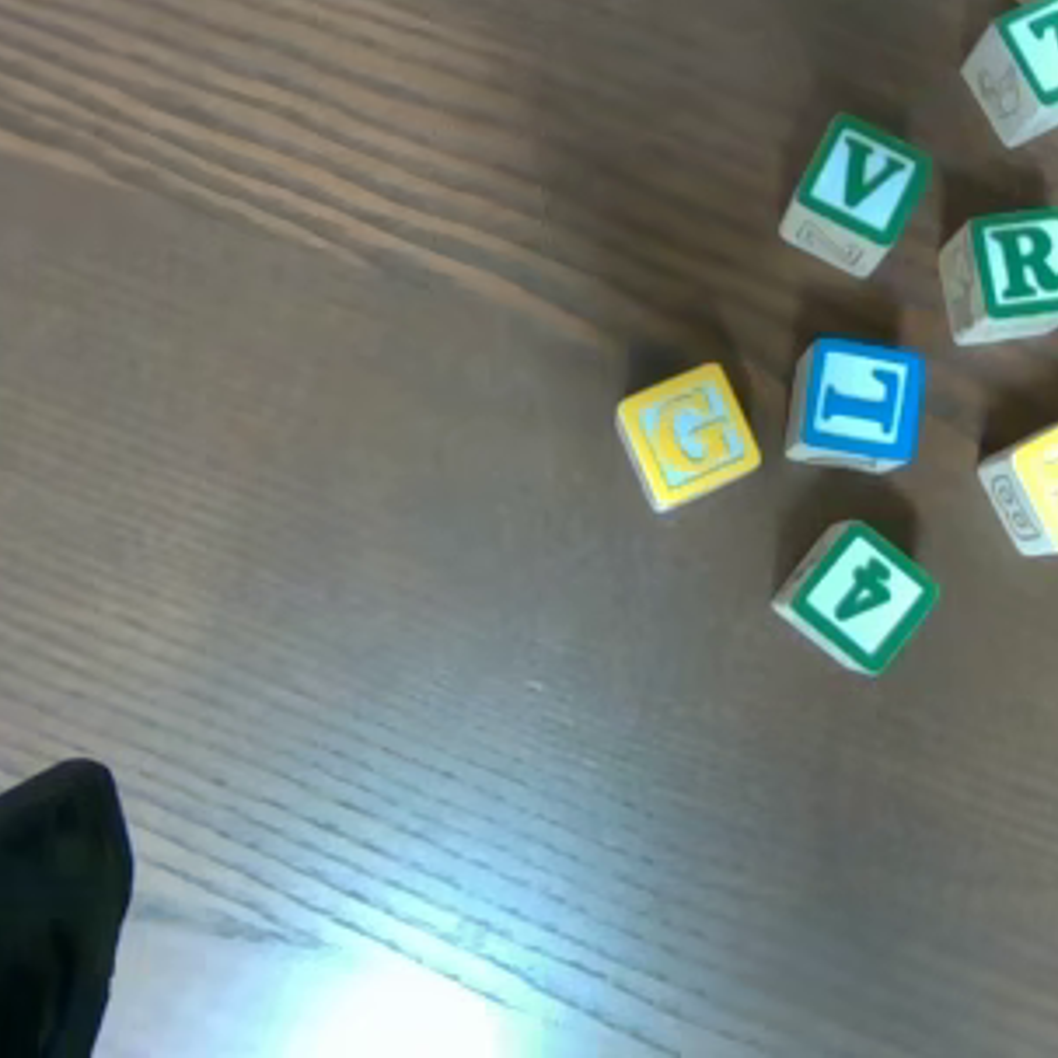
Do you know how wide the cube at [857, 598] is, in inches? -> Best guess: 1.3 inches.
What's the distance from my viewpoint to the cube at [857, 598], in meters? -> It's 0.299 meters away.
